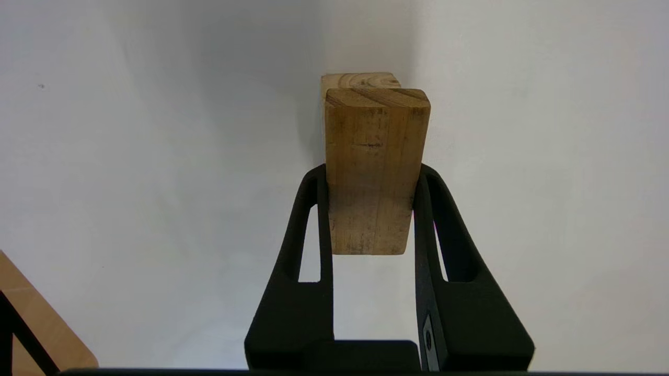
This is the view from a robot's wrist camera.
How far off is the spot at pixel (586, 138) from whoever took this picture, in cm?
Close to 20.8 cm.
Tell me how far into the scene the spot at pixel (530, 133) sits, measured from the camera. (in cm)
Estimated at 20.2 cm.
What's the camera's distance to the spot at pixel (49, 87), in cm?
Roughly 17.0 cm from the viewpoint.
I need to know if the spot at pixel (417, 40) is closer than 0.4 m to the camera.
yes
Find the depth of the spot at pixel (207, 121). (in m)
The spot at pixel (207, 121) sits about 0.186 m away.
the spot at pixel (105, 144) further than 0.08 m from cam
yes
